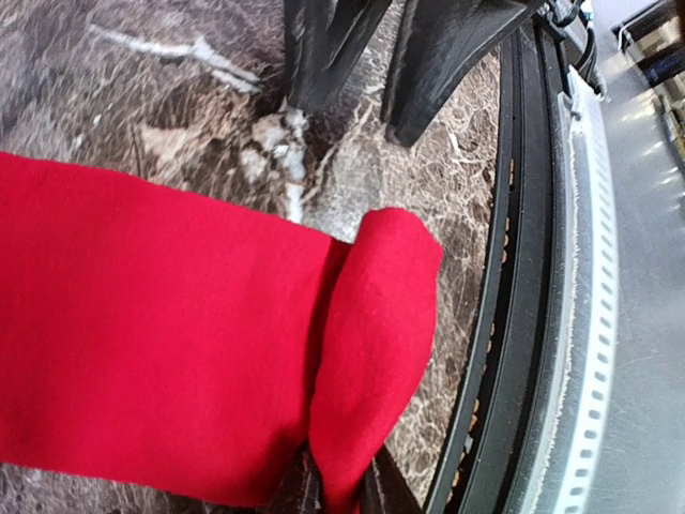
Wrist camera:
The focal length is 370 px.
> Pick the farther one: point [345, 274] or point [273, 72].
point [273, 72]
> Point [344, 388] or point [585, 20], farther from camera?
point [585, 20]
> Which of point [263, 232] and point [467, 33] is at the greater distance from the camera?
point [263, 232]
